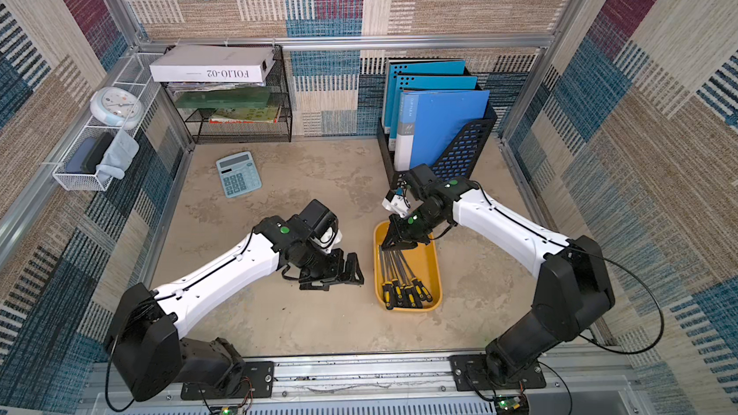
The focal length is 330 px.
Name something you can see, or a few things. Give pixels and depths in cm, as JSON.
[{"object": "white round clock", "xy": [117, 107], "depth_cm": 76.3}, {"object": "white folio box", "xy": [225, 62], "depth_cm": 83.9}, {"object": "black wire desk shelf", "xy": [230, 94], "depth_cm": 102.1}, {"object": "green book on shelf", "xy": [247, 97], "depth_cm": 105.6}, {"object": "dark blue case in basket", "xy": [89, 151], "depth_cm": 66.5}]
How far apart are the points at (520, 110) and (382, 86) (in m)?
0.497
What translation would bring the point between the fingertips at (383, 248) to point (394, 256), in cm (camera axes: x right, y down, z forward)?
4.8, 5.0, 11.2
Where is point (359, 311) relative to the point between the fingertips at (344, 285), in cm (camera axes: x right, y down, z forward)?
4.1, 9.5, 8.3
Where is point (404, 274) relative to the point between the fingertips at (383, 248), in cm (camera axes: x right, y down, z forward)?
6.9, 8.9, 8.1
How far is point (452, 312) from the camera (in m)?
0.848
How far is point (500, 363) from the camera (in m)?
0.660
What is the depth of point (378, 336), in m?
0.810
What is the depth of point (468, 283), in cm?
89.1
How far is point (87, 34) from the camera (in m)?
0.775
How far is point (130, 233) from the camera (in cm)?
91.8
